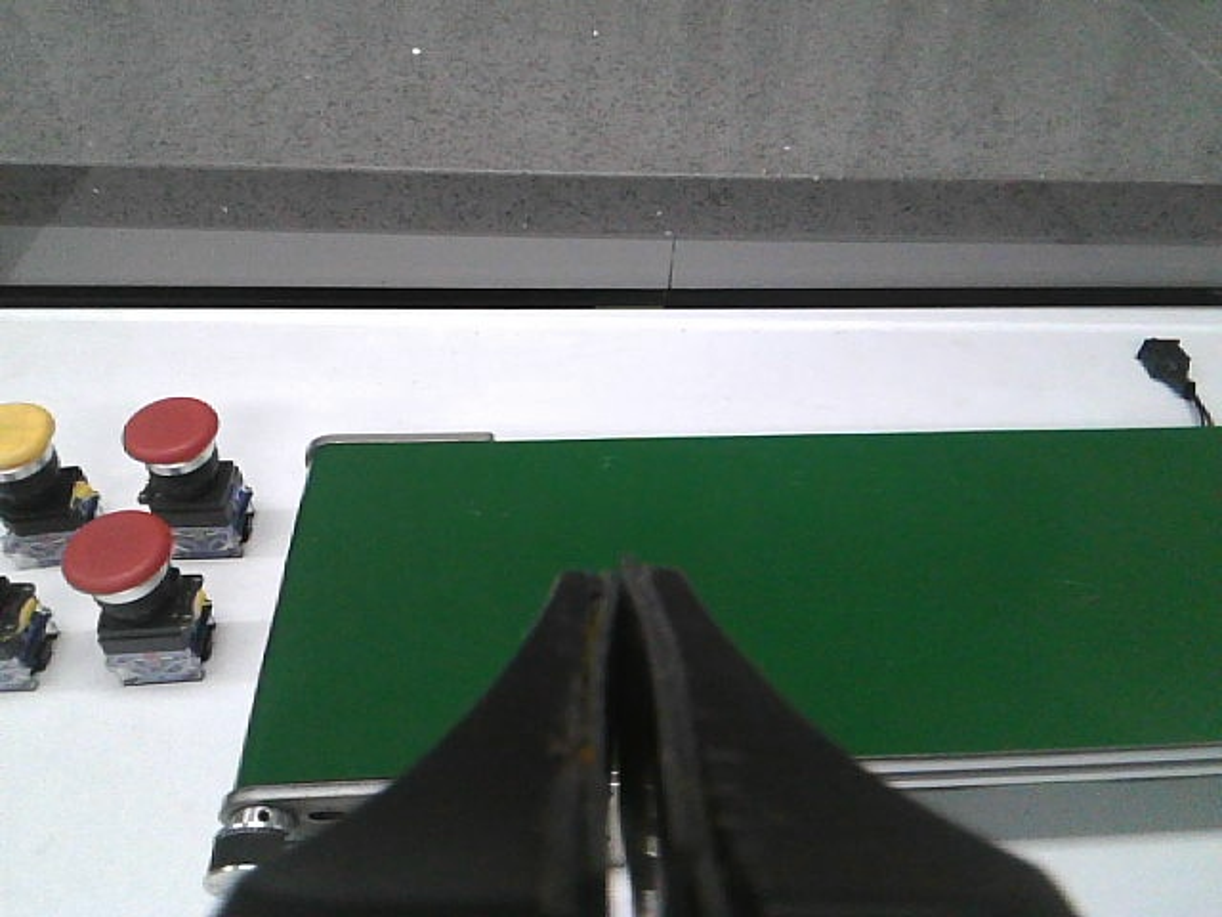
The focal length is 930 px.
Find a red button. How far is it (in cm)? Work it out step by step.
Location: (172, 430)
Endpoints: (125, 430), (216, 430)
Apparent size = 216 - 125 = 91 px
Physical size ≈ 3.7 cm
Depth = focal length · physical size / apparent size = 930 · 3.7 / 91 = 37.8 cm
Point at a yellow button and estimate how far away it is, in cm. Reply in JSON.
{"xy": [27, 428], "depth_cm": 39.4}
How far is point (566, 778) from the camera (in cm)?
7.0
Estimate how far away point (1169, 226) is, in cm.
56.4
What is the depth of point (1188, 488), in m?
0.403
